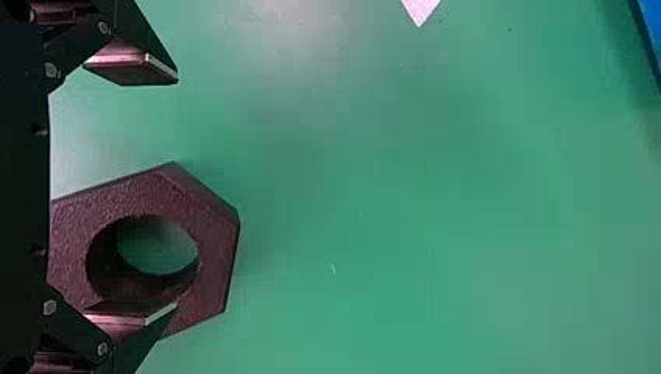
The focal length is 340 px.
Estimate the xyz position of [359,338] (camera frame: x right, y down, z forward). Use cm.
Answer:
(2.2, 11.9, 26.7)

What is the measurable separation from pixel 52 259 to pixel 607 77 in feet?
1.440

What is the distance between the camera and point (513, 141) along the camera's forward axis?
288 millimetres

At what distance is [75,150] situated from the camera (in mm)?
195

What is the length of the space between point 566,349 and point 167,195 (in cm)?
40.3

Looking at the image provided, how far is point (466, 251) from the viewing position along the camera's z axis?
28.8cm

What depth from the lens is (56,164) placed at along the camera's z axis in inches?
7.62

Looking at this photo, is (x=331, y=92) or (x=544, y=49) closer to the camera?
(x=331, y=92)

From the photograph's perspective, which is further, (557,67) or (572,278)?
(572,278)

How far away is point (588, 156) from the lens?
316 millimetres

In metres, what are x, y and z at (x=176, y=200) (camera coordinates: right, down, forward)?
(-0.077, 0.005, 0.167)

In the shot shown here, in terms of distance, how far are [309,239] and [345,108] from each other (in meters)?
0.097

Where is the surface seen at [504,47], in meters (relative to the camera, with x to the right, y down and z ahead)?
(0.140, -0.117, 0.272)

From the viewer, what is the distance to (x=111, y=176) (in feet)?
0.663

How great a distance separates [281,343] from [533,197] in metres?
0.251

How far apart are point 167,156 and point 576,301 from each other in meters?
0.397

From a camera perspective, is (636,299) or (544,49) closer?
(544,49)

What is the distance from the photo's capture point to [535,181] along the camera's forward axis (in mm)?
301

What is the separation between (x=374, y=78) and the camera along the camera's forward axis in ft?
0.798

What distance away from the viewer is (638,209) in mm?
347

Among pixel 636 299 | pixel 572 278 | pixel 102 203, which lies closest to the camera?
pixel 102 203

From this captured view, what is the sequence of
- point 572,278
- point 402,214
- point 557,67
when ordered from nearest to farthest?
point 402,214, point 557,67, point 572,278

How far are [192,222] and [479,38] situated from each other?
25.0cm
